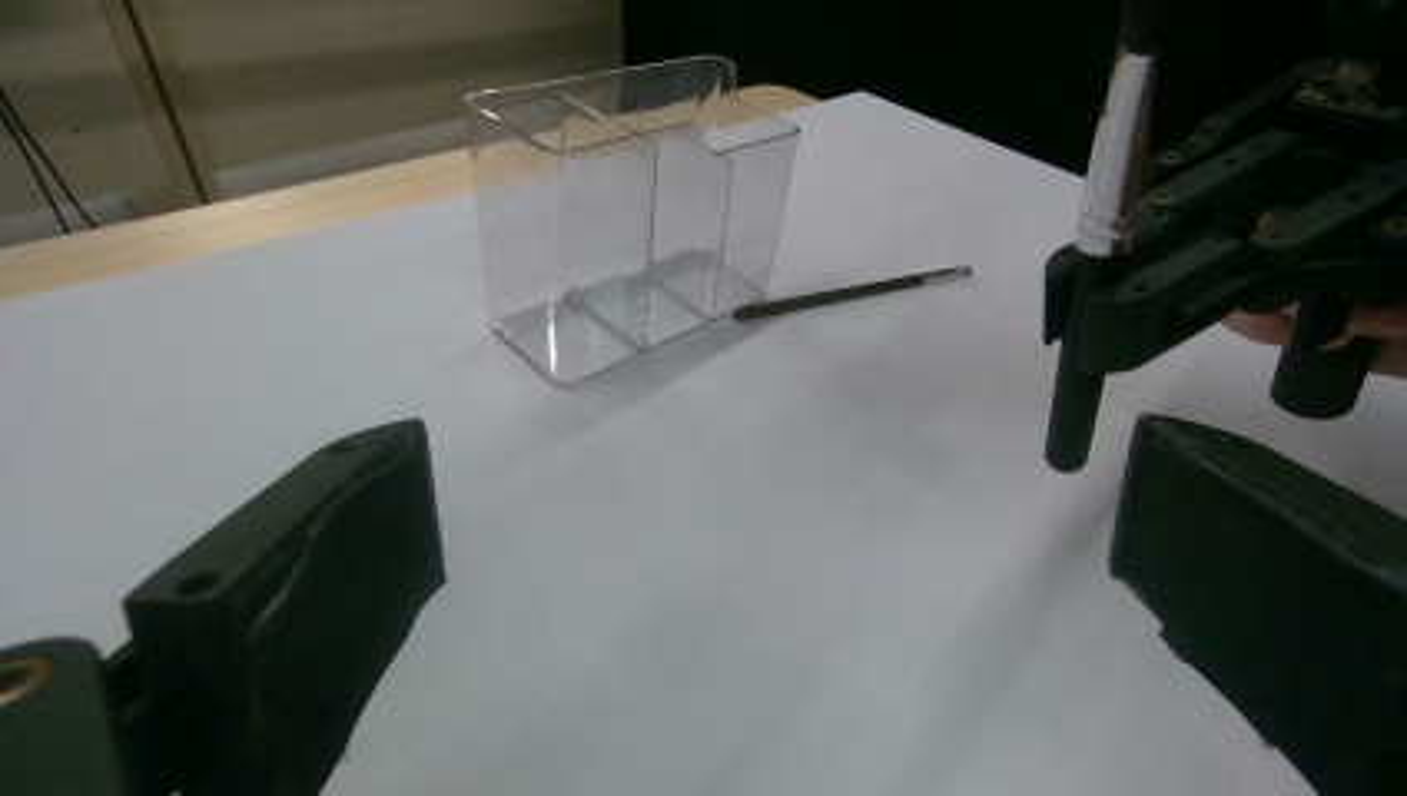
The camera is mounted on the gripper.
The organizer has a width of 13.1 centimetres.
The organizer sits 24.9 centimetres from the camera.
